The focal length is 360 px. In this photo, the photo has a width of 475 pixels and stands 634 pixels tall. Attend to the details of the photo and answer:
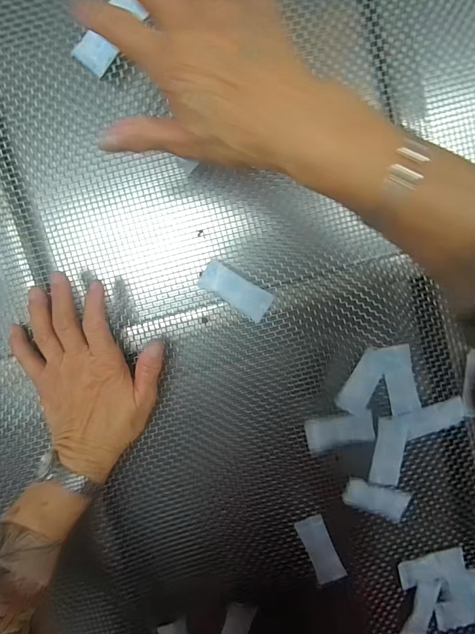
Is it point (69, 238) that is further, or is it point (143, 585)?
point (143, 585)

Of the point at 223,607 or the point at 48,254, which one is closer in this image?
the point at 48,254

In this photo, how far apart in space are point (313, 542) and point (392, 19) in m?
0.748

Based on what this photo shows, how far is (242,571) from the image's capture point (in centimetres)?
39.7

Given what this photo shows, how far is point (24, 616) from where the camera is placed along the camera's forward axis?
26.0cm

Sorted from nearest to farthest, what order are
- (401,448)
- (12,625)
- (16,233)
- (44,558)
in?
(12,625) < (44,558) < (16,233) < (401,448)

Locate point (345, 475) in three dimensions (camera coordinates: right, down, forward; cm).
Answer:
(11.1, 16.1, 38.1)

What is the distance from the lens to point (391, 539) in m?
0.393

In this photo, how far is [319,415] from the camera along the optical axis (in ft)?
1.218

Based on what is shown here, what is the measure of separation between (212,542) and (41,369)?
251mm

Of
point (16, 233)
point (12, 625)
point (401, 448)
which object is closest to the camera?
point (12, 625)

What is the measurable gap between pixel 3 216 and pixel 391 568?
0.520 meters

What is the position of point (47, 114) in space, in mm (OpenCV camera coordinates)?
(-167, -178, 300)

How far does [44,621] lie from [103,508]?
100 millimetres

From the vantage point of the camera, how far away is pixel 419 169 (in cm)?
18.6

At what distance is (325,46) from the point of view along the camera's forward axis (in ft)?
0.988

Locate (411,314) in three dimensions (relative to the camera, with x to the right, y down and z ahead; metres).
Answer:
(0.171, -0.004, 0.352)

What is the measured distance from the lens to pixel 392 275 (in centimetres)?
34.5

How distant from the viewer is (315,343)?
356 mm

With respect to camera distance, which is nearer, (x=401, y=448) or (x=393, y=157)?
(x=393, y=157)

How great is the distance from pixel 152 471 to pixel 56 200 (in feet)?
0.907

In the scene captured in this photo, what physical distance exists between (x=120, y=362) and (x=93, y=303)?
0.057 m

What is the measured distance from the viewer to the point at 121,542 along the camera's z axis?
0.376 m
